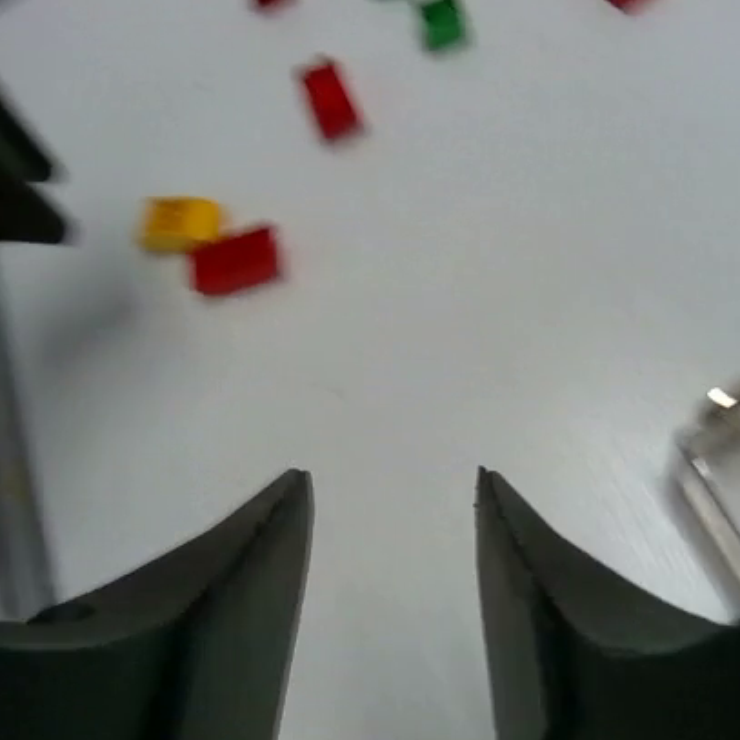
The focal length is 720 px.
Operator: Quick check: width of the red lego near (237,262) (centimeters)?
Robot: 3.5 centimeters, roughly.
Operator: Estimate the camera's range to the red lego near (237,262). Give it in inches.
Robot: Roughly 18.1 inches from the viewpoint.
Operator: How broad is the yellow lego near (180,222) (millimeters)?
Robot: Roughly 37 millimeters.
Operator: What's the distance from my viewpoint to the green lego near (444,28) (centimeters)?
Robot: About 49.2 centimeters.
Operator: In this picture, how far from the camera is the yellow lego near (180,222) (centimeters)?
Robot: Around 48.9 centimeters.
